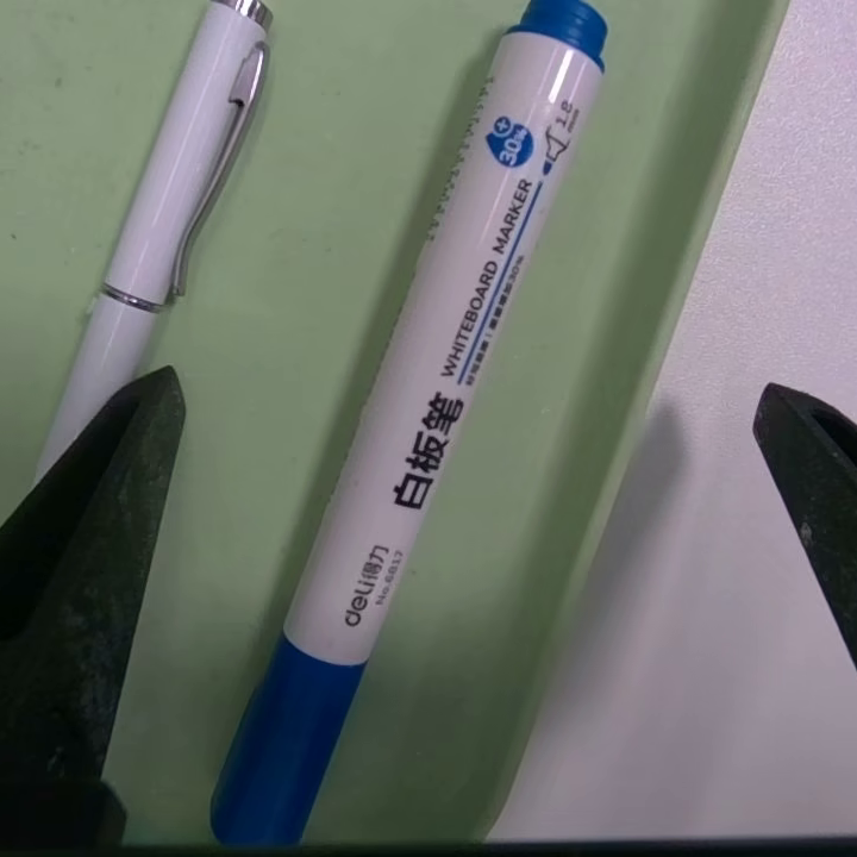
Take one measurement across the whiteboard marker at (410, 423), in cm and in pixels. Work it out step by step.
True size ≈ 1.5 cm
Edges: (364, 406), (454, 441)
Size in pixels = √((454 − 364)² + (441 − 406)²) = 97 px
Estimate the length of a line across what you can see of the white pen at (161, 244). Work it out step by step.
True size ≈ 1.1 cm
Edges: (120, 229), (188, 255)
Size in pixels = √((188 − 120)² + (255 − 229)²) = 73 px
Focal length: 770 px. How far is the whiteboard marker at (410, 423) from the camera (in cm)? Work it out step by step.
Depth = focal length × true size ÷ size in pixels = 770 × 1.5 ÷ 97 = 11.9 cm
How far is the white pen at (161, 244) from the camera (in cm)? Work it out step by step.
Depth = focal length × true size ÷ size in pixels = 770 × 1.1 ÷ 73 = 11.6 cm
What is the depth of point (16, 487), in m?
0.123
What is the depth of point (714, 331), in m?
0.137
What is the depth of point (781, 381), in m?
0.141
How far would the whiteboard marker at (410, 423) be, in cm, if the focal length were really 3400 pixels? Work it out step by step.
Depth = focal length × true size ÷ size in pixels = 3400 × 1.5 ÷ 97 = 52.6 cm
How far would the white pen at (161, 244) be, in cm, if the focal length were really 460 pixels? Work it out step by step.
Depth = focal length × true size ÷ size in pixels = 460 × 1.1 ÷ 73 = 6.9 cm
